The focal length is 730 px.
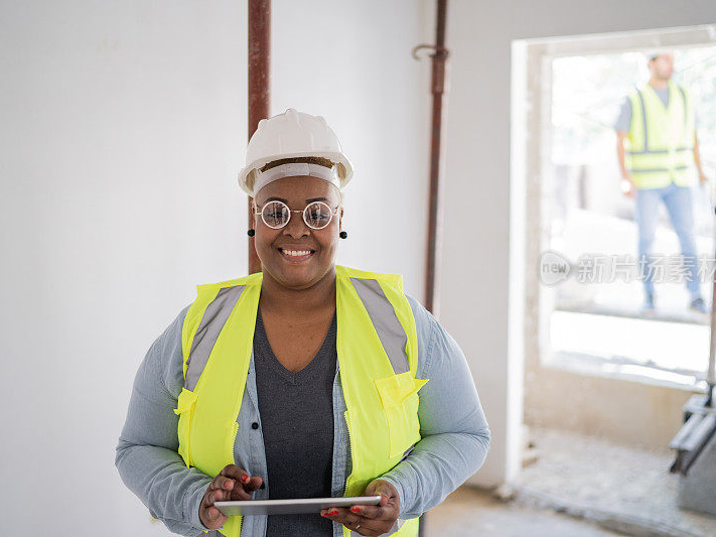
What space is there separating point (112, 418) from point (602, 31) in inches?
96.2

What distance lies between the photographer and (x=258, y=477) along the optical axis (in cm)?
138

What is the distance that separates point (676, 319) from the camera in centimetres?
413

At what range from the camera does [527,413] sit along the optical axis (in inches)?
173

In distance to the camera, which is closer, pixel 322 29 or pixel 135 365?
pixel 135 365

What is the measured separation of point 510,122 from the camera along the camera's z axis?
10.9ft

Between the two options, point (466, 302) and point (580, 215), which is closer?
point (466, 302)

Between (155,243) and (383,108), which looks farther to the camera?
(383,108)

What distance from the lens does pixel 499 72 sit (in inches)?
130

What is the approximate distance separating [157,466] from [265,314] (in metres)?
0.37

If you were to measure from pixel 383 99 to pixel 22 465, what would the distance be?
2.10m

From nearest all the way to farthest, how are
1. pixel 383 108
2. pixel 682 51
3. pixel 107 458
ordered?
1. pixel 107 458
2. pixel 383 108
3. pixel 682 51

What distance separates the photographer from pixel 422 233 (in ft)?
11.8

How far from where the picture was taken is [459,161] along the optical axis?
3.49 metres

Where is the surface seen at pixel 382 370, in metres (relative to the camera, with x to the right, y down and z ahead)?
(0.05, 0.20, 1.45)

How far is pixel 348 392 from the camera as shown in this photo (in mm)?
1410

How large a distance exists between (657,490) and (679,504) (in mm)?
198

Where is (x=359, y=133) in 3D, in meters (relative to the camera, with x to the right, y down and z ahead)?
(0.00, -0.56, 3.02)

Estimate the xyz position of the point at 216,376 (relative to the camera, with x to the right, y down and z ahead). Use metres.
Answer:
(-0.28, 0.21, 1.43)

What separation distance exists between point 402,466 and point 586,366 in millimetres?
3112

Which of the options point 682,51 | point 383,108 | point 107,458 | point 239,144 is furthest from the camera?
point 682,51

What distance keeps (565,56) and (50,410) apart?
10.9 feet

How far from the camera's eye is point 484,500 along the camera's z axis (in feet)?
11.4
